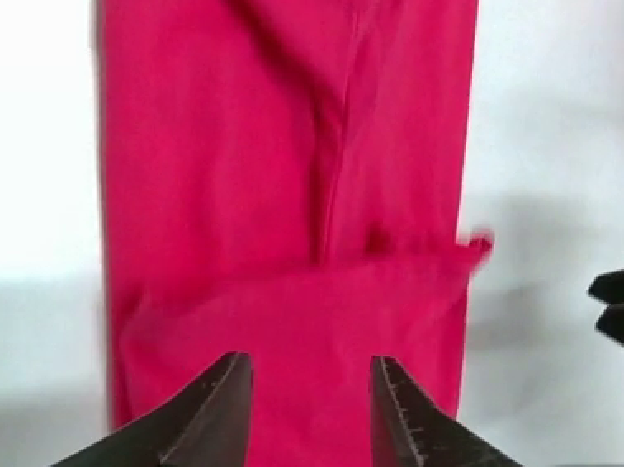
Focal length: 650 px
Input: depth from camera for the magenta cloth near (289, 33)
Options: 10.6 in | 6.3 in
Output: 10.6 in
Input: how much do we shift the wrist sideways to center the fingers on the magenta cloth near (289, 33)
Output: 0.5 in left
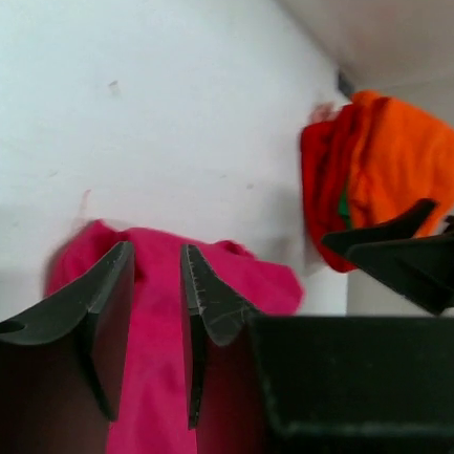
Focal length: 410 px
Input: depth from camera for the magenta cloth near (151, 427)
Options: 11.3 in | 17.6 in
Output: 11.3 in
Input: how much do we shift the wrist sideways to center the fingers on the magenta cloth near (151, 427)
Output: 0.3 in left
